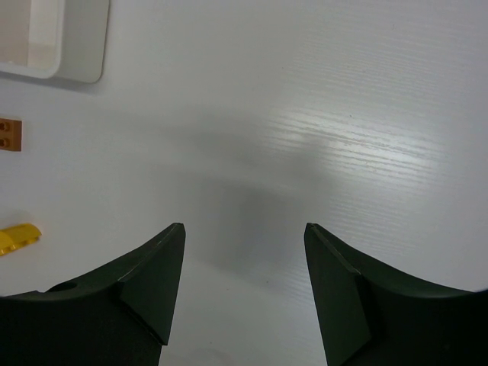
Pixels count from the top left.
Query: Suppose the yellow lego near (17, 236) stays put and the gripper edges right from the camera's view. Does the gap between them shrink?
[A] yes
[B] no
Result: [B] no
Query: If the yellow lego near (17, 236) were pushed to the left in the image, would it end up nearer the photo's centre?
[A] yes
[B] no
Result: [B] no
